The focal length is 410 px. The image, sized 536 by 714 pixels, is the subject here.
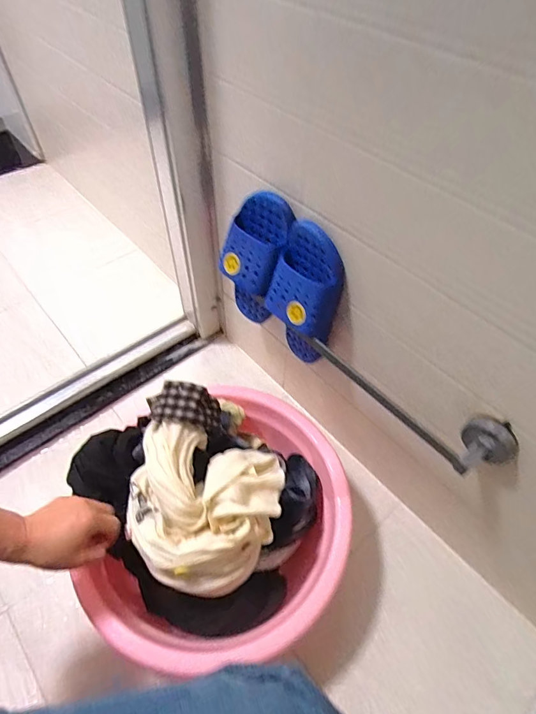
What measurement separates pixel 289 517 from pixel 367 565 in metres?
0.218

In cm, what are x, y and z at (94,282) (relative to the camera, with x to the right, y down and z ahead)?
(-50.2, -21.7, 120.0)

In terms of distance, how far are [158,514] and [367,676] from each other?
405 millimetres

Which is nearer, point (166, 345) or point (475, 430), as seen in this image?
point (475, 430)

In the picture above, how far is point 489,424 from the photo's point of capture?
0.480 metres

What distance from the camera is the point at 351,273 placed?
0.554 m

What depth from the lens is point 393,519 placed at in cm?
74.1

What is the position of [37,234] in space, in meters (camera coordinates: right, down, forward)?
(-0.695, -0.371, 1.251)

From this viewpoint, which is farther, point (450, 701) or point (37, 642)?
point (37, 642)

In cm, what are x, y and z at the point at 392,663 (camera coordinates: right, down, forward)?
(18.4, 45.5, 61.2)

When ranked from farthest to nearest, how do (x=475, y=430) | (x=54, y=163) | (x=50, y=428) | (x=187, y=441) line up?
(x=54, y=163)
(x=50, y=428)
(x=187, y=441)
(x=475, y=430)

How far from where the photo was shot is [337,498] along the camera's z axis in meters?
0.602

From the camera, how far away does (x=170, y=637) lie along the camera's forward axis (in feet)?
1.732

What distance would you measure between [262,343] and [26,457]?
1.711 feet

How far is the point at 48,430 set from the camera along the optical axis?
2.690 ft

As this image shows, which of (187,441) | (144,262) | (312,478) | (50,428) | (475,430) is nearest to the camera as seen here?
(475,430)

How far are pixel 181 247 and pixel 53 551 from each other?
1.927 feet

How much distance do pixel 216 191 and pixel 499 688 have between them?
0.872 m

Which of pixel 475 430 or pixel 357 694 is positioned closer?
pixel 475 430

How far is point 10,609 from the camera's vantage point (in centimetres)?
65.2

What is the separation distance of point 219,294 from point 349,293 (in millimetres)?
399

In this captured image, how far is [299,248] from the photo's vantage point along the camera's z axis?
22.13 inches

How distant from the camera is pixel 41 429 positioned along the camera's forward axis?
81.7cm
